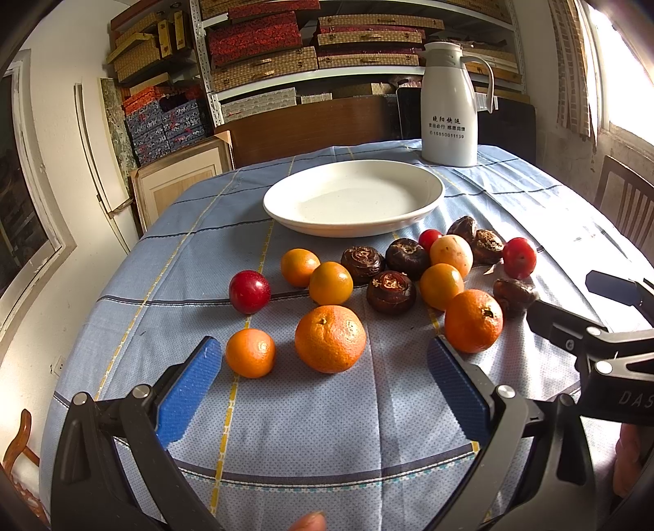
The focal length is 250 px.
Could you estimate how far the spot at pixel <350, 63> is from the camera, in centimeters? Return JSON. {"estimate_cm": 92.6}
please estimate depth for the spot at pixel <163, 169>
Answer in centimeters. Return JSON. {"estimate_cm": 107.6}
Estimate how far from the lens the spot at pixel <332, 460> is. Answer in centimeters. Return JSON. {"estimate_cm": 11.5}
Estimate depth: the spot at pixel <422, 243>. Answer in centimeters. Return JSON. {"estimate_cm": 23.7}
